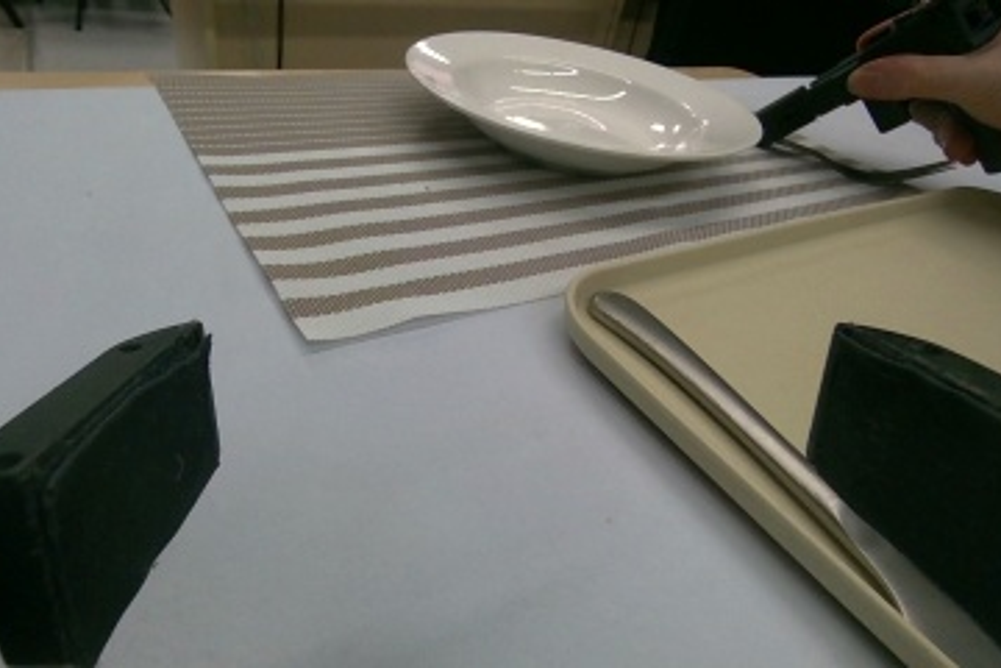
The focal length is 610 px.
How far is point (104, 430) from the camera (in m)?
0.063
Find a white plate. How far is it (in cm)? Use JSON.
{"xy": [593, 109], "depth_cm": 41.7}
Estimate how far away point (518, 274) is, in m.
0.251
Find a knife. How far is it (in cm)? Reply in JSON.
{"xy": [927, 608], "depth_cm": 14.3}
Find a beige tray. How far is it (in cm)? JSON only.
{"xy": [916, 265], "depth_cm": 30.9}
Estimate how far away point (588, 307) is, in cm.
22.8
